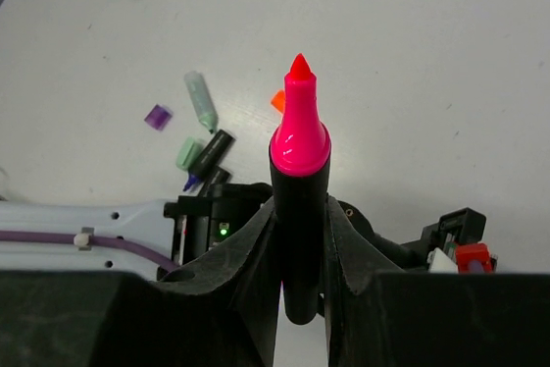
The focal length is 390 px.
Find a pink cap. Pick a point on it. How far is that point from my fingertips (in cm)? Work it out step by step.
Where the fingertips would meet: at (302, 205), depth: about 14.9 cm
Pink cap: at (301, 141), depth: about 10.0 cm
Ahead = object depth - fingertip depth = 10.0 - 14.9 = -4.9 cm
Right of the fingertips: about 0.1 cm
Down from the fingertips: about -2.2 cm
Distance = sqrt(ahead^2 + right^2 + down^2) = sqrt((-4.9)^2 + 0.1^2 + (-2.2)^2) = 5.4 cm
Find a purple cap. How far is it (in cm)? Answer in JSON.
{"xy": [157, 119], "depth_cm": 56.0}
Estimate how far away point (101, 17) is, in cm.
64.5
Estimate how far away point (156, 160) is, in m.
0.56
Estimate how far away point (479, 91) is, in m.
0.47
